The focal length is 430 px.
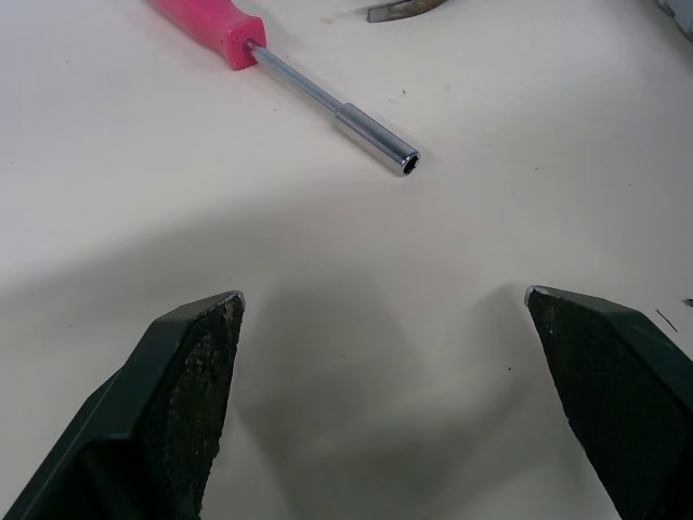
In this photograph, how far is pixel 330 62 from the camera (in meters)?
0.150

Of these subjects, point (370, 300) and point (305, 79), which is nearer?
point (370, 300)

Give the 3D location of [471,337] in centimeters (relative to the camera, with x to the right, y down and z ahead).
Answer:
(2.9, 1.9, 10.4)

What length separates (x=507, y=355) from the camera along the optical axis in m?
0.101

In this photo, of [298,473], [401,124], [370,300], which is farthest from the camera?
[401,124]

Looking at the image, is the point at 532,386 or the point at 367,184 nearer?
the point at 532,386

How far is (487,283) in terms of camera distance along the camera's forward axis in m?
0.111

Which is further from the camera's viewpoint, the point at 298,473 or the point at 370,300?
the point at 370,300

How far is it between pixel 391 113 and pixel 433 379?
8.5 cm

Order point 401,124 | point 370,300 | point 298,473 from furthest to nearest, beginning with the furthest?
point 401,124 > point 370,300 > point 298,473

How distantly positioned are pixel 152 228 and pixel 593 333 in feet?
0.358

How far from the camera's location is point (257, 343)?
101 millimetres

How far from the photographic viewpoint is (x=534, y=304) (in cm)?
10.1

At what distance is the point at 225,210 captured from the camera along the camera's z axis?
0.119 meters

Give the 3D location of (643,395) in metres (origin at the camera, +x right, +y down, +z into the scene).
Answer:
(0.044, 0.021, 0.064)

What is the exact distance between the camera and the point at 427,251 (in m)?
0.115

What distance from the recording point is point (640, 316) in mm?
74

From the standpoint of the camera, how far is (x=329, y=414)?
0.309 ft

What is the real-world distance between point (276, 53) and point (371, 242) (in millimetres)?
85

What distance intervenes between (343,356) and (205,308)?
0.035 m

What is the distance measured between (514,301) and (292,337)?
57 millimetres

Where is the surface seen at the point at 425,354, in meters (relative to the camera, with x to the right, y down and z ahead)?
(0.017, 0.022, 0.101)
